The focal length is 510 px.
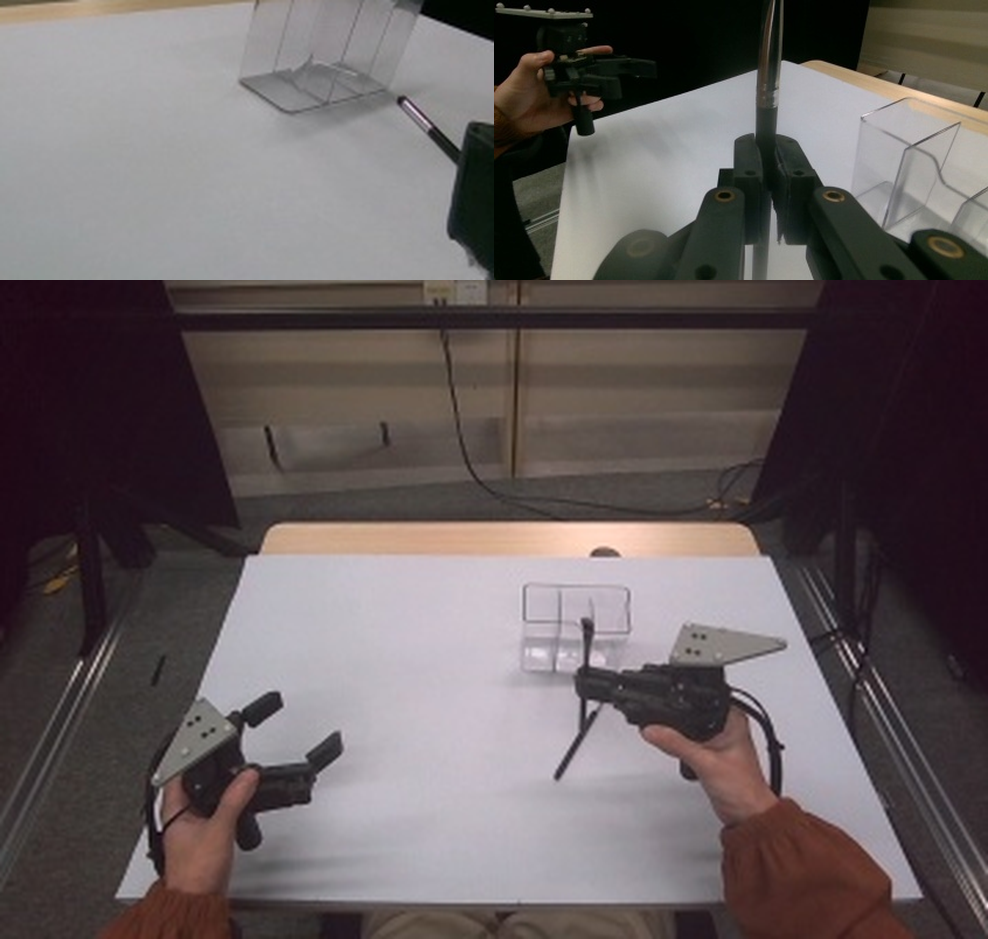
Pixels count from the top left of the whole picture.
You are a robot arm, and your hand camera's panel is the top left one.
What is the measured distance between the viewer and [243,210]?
272mm

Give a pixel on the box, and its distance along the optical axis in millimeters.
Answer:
(330, 29), 353 millimeters

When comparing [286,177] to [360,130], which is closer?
[286,177]

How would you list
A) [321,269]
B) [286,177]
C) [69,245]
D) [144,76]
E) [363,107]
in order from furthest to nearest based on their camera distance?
[363,107]
[144,76]
[286,177]
[321,269]
[69,245]

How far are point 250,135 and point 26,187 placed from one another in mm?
149

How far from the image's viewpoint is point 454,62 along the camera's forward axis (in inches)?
21.81

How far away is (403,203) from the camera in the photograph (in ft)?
1.031

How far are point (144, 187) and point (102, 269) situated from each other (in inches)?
2.45

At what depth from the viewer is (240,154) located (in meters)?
0.319

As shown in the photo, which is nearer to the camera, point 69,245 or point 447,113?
point 69,245

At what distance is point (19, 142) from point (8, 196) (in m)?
0.047

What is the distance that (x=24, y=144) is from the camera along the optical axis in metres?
0.273

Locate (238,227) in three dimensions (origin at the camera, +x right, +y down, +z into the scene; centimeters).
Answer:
(-0.5, 4.3, 26.1)

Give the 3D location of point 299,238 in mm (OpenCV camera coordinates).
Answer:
(25, 49, 265)

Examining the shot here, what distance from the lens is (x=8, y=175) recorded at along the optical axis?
24.9 cm

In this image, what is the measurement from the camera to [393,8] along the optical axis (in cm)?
39.0

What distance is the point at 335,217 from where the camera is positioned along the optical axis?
0.941 ft

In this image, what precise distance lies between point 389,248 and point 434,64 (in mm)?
311
